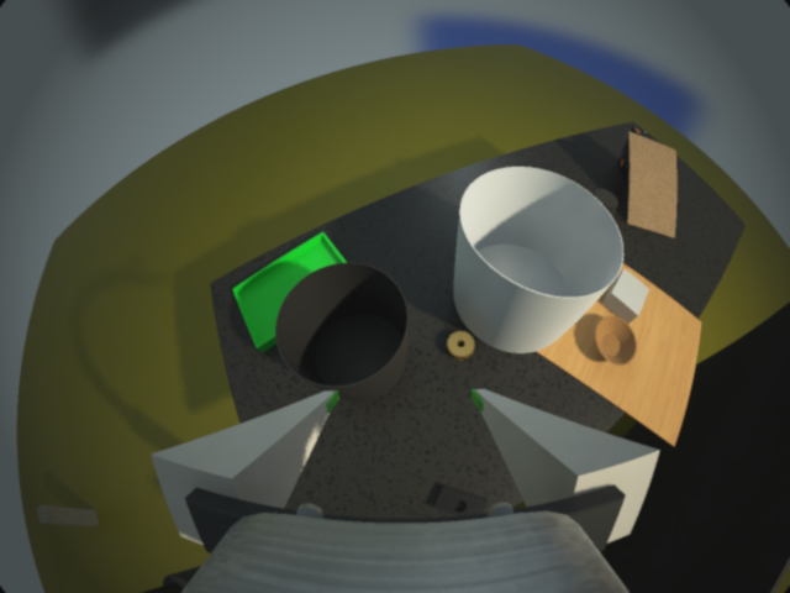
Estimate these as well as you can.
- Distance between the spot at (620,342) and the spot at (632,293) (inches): 3.7 inches
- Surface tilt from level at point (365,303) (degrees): 85°
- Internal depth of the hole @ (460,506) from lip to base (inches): 0.3 inches
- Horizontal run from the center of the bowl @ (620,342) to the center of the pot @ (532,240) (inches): 7.8 inches
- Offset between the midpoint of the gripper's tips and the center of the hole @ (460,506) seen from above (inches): 4.8 inches
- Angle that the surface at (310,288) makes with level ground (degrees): 87°
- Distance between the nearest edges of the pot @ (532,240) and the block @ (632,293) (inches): 2.7 inches
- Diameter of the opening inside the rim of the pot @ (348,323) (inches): 6.4 inches
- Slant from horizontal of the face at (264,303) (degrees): 0°
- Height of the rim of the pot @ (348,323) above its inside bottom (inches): 5.0 inches
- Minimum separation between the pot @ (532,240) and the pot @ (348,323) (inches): 3.4 inches
